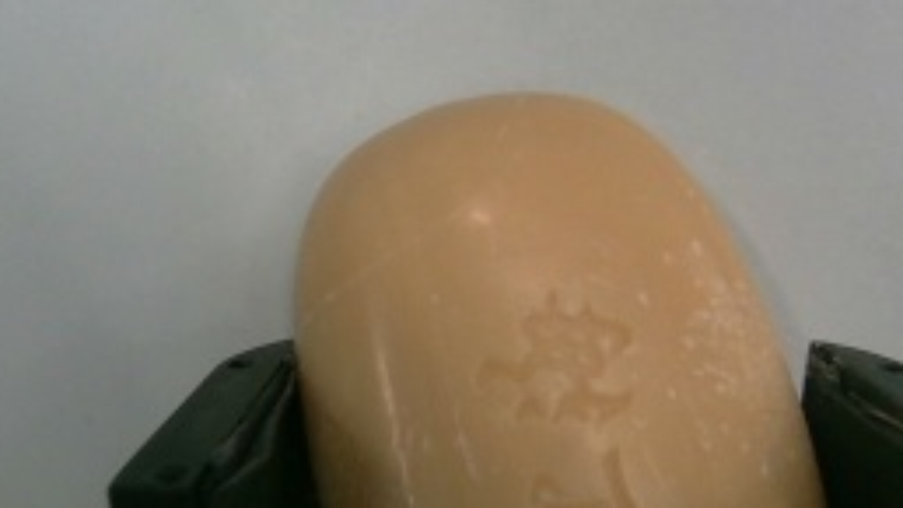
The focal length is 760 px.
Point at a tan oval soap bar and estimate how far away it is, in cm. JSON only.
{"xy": [561, 457], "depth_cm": 7.4}
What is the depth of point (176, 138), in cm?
11.5
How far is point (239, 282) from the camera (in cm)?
11.2
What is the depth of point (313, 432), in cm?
8.6
